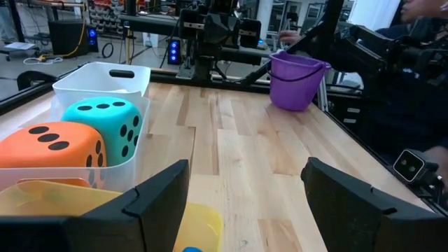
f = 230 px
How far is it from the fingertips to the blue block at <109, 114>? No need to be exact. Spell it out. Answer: two hundred forty-six millimetres
